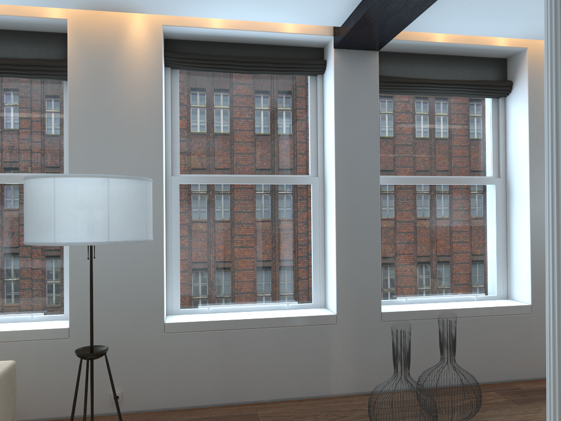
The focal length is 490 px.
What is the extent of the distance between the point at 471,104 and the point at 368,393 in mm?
2857

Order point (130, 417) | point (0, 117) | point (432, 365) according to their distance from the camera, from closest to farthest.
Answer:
point (130, 417)
point (0, 117)
point (432, 365)

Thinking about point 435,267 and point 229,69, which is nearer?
point 229,69

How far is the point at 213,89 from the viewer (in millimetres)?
4239

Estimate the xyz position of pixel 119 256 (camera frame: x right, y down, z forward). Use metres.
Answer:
(-1.24, 0.35, 3.72)

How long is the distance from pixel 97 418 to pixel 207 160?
2198mm

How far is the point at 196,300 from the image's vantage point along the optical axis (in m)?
4.15

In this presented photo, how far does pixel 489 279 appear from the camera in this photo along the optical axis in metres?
4.68

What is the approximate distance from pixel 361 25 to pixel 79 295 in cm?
291

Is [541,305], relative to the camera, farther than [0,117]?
Yes

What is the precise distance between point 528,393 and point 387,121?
8.64ft

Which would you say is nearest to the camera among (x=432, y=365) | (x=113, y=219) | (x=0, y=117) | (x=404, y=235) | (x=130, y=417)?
(x=113, y=219)

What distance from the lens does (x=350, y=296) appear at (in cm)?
406

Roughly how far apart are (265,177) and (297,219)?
0.47 meters

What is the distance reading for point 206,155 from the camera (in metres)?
4.22

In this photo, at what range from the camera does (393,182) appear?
14.7 feet

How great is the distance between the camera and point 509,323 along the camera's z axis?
4.34 meters

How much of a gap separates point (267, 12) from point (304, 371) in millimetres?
2818

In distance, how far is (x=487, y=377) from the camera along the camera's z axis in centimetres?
429

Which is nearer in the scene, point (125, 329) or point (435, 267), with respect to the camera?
point (125, 329)

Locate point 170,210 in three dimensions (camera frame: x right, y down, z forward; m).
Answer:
(-0.94, 0.00, 4.12)

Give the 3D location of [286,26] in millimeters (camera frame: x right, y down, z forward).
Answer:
(52, -1513, 3988)

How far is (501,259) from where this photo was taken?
15.4 ft
